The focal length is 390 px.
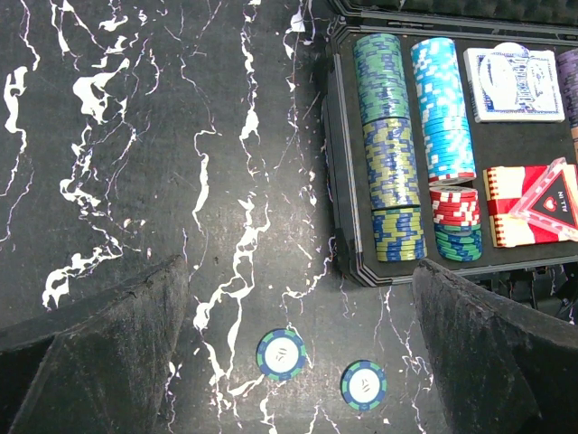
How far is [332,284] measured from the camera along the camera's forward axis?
33.1cm

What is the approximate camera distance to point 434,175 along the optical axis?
30.1 centimetres

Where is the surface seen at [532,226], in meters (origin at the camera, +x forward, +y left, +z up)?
(0.310, -0.200, -0.008)

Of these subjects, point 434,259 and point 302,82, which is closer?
point 434,259

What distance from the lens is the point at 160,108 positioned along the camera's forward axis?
1.054ft

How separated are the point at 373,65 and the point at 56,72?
0.805 feet

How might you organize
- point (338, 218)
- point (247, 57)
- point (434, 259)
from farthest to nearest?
point (247, 57) > point (338, 218) > point (434, 259)

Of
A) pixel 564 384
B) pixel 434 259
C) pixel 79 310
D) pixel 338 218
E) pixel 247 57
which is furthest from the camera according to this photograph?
pixel 247 57

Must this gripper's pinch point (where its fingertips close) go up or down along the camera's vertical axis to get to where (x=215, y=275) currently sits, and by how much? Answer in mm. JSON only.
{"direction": "down", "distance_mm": 27}

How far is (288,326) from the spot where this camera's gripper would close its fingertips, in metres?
0.183

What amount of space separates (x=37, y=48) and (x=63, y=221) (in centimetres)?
13.7

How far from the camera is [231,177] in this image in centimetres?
32.6

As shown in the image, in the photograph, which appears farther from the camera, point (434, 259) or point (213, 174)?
point (213, 174)

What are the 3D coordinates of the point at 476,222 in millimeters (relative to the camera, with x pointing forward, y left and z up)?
(294, -145, -5)

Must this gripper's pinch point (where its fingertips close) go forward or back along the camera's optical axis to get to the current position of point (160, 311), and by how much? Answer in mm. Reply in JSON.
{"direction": "back", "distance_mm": 28}

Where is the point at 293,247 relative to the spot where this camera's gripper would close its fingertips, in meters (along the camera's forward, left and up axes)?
(0.179, 0.000, -0.006)

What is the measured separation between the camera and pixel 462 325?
10.0cm

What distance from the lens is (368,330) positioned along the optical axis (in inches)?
13.06

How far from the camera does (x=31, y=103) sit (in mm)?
301

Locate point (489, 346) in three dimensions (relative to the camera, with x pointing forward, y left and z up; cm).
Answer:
(8.6, -4.6, -3.0)

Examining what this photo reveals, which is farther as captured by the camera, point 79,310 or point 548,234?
point 548,234

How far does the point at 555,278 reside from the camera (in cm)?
37.1

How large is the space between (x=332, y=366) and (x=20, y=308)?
0.238 meters

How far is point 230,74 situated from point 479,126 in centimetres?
21.5

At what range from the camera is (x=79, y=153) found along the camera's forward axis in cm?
30.4

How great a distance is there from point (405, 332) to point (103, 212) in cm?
26.7

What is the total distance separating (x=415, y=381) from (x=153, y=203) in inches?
10.52
